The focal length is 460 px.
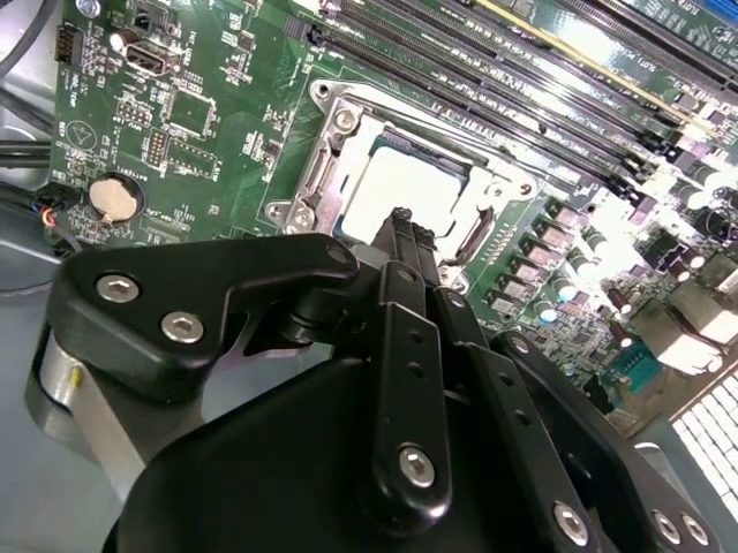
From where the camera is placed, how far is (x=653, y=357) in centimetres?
23.2

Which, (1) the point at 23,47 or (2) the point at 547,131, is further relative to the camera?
(2) the point at 547,131

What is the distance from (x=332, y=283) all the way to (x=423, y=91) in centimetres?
10.2

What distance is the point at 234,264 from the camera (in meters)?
0.091

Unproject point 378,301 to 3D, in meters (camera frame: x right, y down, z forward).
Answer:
(0.003, 0.006, 0.103)

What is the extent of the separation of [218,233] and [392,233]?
3.99 inches

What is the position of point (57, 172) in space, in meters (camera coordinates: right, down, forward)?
(-0.135, -0.044, 0.197)

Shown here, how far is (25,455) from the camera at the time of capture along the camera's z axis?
14.5 centimetres

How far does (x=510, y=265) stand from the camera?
0.216 metres

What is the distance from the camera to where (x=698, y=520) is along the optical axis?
0.270 ft

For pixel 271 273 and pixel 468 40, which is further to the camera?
pixel 468 40

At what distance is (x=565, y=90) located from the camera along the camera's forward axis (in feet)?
0.566

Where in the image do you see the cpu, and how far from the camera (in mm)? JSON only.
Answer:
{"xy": [398, 186], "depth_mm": 188}

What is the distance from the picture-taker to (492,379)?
90mm

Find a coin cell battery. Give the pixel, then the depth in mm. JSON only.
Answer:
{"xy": [113, 199], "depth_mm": 197}

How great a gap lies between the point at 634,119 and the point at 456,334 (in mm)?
133

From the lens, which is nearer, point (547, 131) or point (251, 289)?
point (251, 289)

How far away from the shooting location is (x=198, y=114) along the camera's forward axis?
183mm

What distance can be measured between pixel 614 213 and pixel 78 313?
20.6cm
